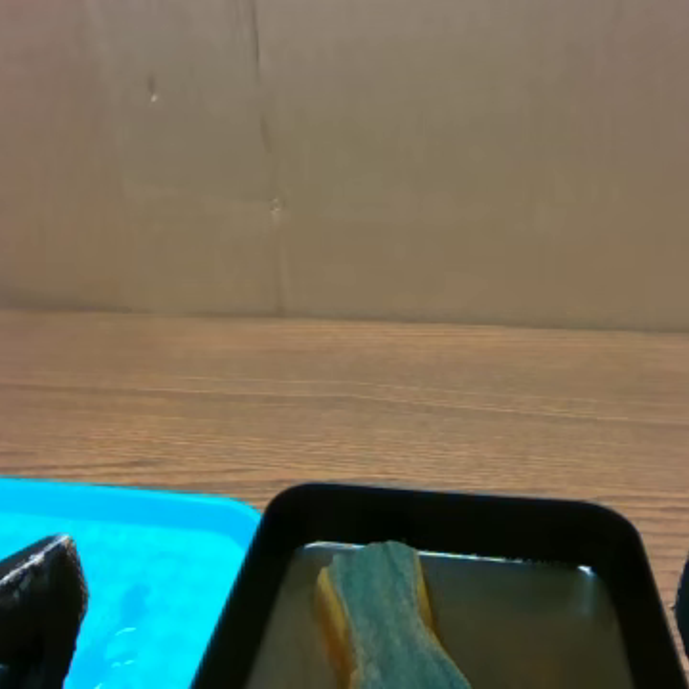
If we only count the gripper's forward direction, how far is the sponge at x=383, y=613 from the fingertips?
0.126 m
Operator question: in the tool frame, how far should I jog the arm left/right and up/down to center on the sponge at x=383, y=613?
0.002 m right, 0.150 m down
